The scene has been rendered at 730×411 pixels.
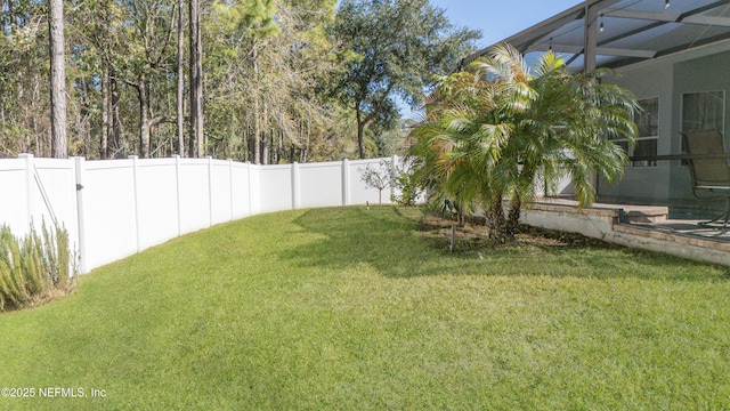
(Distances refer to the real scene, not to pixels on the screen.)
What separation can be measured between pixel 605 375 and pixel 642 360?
14.0 inches

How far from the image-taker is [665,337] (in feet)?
10.7

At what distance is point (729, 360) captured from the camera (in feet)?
9.57

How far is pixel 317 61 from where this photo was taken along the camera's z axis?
1909cm

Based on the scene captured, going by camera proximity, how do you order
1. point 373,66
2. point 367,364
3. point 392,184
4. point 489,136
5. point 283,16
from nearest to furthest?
point 367,364, point 489,136, point 392,184, point 283,16, point 373,66

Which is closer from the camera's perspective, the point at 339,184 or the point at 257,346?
the point at 257,346

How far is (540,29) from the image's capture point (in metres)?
7.40

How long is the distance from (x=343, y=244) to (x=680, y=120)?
7.06 m

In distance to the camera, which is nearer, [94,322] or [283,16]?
[94,322]

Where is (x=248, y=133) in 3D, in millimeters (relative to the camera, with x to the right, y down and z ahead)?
(-6024, -3732, 22266)

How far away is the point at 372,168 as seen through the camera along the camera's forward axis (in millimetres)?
15305

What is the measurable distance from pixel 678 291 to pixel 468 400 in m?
2.58

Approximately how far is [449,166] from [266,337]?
328 centimetres

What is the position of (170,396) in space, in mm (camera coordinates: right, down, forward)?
(-1383, 1359, 3074)

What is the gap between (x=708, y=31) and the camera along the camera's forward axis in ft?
24.7

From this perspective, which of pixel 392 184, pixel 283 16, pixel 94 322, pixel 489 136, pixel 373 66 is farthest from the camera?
pixel 373 66

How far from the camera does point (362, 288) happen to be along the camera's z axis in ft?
16.0

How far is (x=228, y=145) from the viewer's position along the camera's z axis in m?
26.9

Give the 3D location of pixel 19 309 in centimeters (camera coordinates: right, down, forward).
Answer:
(-396, 120, 496)

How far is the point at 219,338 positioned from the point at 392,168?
36.9 feet

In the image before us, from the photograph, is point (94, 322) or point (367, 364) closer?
point (367, 364)

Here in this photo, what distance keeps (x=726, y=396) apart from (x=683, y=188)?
700cm

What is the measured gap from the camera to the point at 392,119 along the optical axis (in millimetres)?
23141
